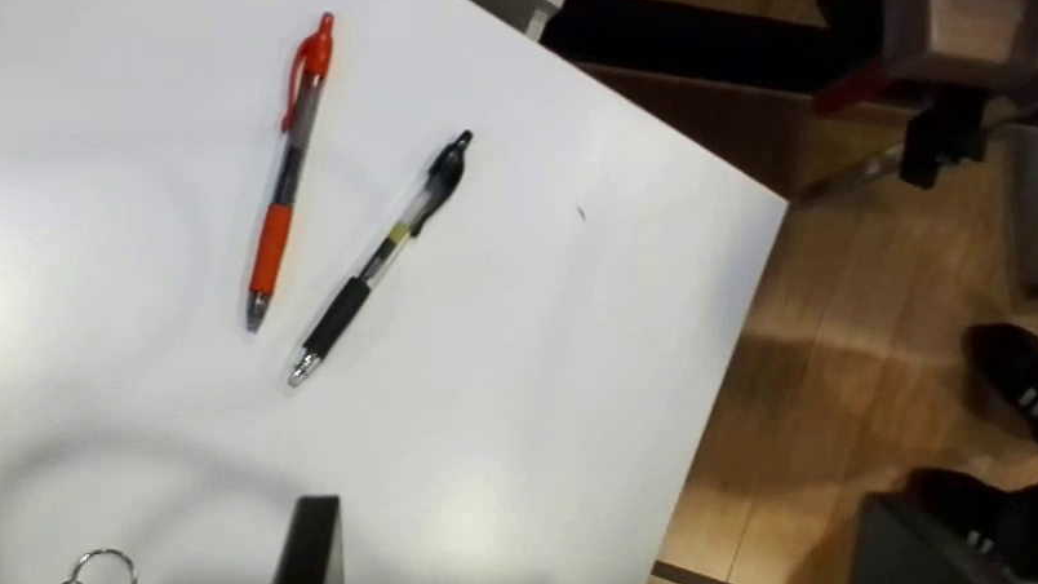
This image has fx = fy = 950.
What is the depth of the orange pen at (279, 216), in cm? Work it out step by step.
True size ≈ 13.8 cm
Endpoints: (257, 328), (318, 23)
Apparent size = sqrt((318 - 257)^2 + (328 - 23)^2) = 311 px
Depth = focal length * true size / apparent size = 950 * 13.8 / 311 = 42.2 cm
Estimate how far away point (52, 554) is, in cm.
38.8
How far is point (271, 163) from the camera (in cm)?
41.9
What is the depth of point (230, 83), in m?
0.413
